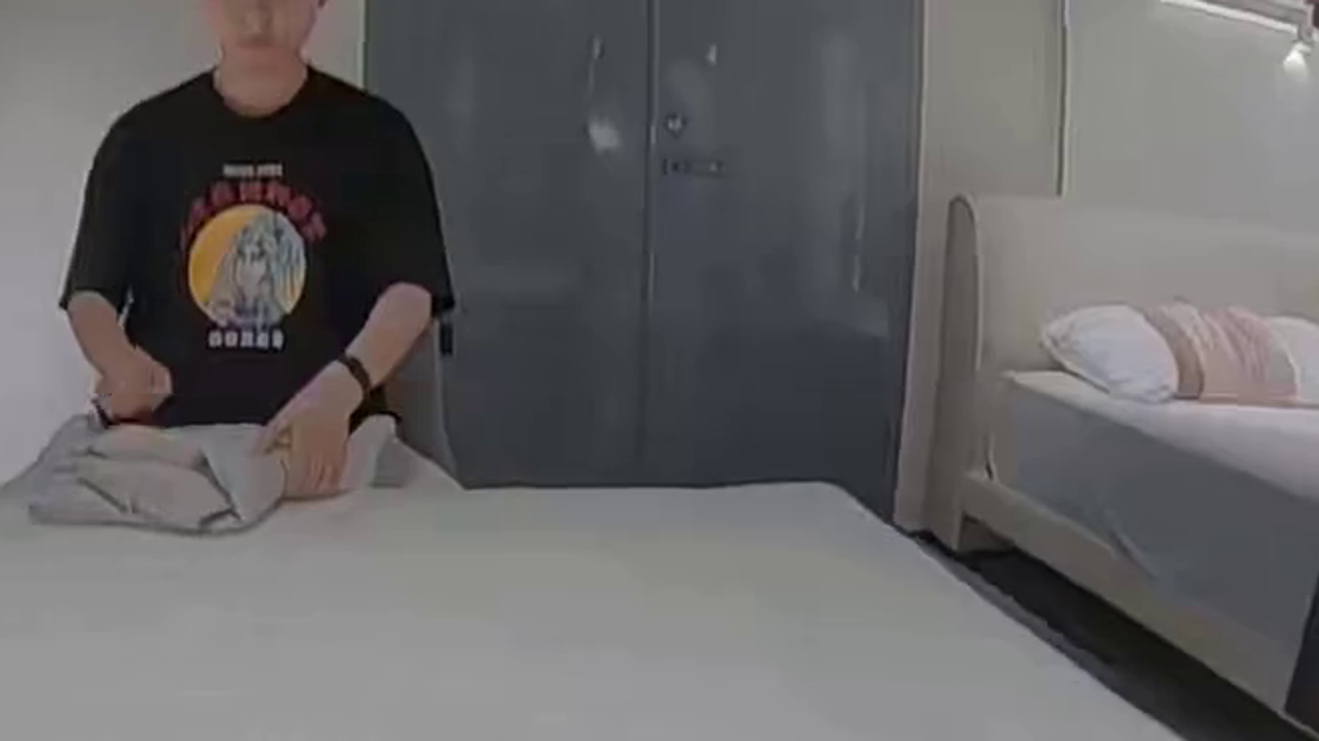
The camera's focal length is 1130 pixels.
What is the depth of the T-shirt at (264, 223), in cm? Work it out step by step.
Physical size ≈ 46.2 cm
Endpoints: (120, 312), (412, 134)
Size in pixels = sqrt((412 - 120)^2 + (312 - 134)^2) = 342 px
Depth = focal length * physical size / size in pixels = 1130 * 46.2 / 342 = 152.6 cm
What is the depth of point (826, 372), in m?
2.933
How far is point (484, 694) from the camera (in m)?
0.762
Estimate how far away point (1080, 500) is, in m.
2.271
